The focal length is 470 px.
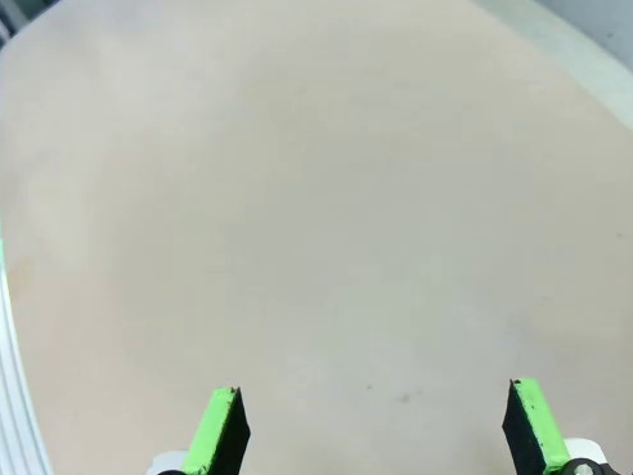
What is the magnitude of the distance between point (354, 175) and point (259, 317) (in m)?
0.141

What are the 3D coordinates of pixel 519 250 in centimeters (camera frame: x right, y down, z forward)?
(15.2, 0.8, 33.2)

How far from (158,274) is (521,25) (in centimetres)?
190.7

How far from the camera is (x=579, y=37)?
64.93 inches

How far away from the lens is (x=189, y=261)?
389mm

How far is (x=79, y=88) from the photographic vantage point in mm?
559

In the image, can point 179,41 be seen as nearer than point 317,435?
No

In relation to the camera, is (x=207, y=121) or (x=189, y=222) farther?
(x=207, y=121)

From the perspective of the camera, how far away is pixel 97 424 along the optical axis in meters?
0.339

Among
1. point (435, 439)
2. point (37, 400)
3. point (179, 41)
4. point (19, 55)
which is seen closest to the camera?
point (435, 439)

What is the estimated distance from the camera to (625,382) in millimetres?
269

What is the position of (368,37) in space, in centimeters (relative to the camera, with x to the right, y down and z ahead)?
(5.3, -21.5, 47.2)

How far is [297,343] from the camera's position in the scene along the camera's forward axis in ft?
1.103

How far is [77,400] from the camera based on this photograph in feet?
1.158

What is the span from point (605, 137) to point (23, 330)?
1.911 ft

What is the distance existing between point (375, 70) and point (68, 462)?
46.1cm

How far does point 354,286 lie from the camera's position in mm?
347

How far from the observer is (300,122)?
43.3cm

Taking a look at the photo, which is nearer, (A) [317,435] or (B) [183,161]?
(A) [317,435]

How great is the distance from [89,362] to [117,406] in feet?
0.169

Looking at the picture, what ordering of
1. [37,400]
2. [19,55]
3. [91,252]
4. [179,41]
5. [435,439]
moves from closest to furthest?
[435,439], [37,400], [91,252], [179,41], [19,55]

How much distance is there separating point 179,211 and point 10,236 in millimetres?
235

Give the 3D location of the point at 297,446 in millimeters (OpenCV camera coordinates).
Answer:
(-14, 143, 302)
